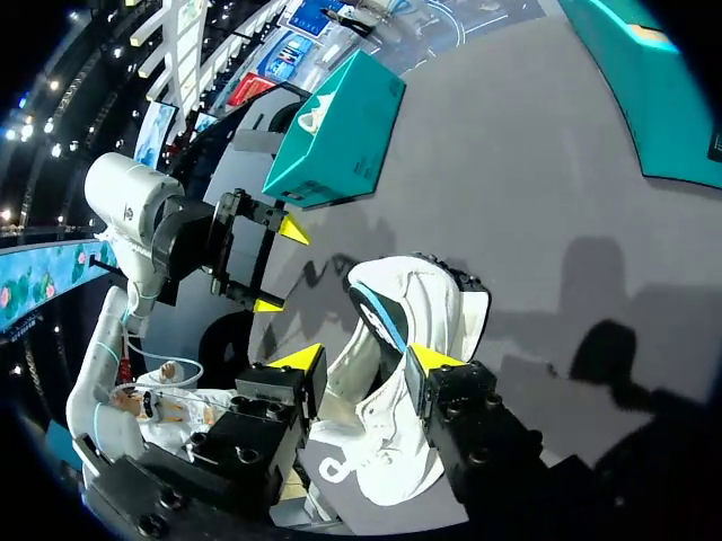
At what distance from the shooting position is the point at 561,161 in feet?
0.544

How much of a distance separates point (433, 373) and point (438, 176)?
281 mm

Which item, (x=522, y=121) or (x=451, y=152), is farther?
(x=451, y=152)

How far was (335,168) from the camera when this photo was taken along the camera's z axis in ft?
1.212

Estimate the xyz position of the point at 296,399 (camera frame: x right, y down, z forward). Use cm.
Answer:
(-2.5, 5.1, 7.3)

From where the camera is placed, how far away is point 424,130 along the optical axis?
34.9 centimetres

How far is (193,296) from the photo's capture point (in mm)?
1939

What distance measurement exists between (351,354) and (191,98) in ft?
24.038

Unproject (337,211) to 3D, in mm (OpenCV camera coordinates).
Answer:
(-62, -107, 514)

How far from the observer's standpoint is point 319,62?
4476 millimetres

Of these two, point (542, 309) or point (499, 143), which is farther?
point (499, 143)

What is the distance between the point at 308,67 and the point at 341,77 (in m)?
6.271

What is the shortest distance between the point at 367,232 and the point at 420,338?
262 mm

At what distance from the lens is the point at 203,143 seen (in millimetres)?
1958

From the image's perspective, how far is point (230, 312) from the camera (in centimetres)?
217.8

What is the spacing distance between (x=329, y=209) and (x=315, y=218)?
0.254 ft

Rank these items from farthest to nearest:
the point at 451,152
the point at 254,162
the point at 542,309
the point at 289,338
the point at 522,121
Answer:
the point at 254,162
the point at 289,338
the point at 451,152
the point at 522,121
the point at 542,309

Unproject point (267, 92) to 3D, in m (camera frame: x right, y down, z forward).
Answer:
(-1.192, -2.029, 2.207)

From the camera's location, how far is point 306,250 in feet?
1.959

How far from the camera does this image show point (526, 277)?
0.602ft

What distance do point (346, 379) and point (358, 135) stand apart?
37.8 centimetres

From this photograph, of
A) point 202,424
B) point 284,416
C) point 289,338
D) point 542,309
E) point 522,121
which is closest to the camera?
point 284,416

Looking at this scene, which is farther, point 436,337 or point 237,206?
point 237,206
